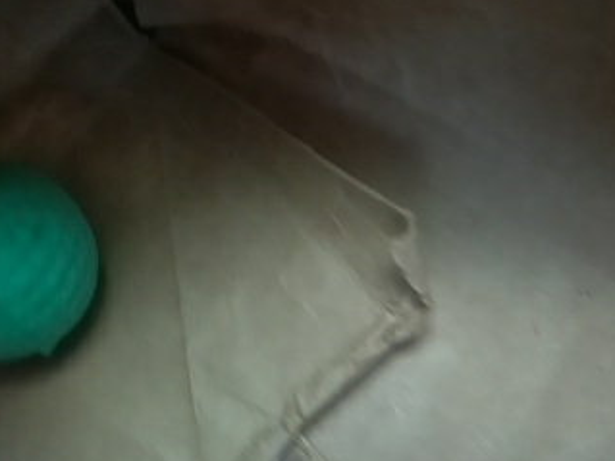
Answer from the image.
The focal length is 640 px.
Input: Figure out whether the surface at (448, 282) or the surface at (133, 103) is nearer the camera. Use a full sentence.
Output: Looking at the surface at (133, 103) and the surface at (448, 282), what sits nearer the lens is the surface at (448, 282).
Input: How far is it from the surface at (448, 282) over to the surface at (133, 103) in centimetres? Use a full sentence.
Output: The actual distance between the surface at (448, 282) and the surface at (133, 103) is close to 8.7 centimeters.
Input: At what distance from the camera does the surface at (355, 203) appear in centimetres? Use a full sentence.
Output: Along the camera's viewing axis, the surface at (355, 203) is 14.4 centimeters out.
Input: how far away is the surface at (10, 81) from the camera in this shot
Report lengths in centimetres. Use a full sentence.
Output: The surface at (10, 81) has a depth from the camera of 14.4 centimeters.
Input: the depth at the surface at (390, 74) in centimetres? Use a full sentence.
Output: The surface at (390, 74) sits 14.3 centimeters from the camera.
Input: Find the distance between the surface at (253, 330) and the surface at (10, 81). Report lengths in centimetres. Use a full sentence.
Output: Taking depth into account, the surface at (253, 330) and the surface at (10, 81) are 7.6 centimeters apart.
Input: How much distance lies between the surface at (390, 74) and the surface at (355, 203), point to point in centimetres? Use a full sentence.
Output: The distance from the surface at (390, 74) to the surface at (355, 203) is 2.9 centimeters.
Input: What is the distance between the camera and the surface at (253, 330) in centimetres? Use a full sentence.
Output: The depth of the surface at (253, 330) is 13.7 centimeters.
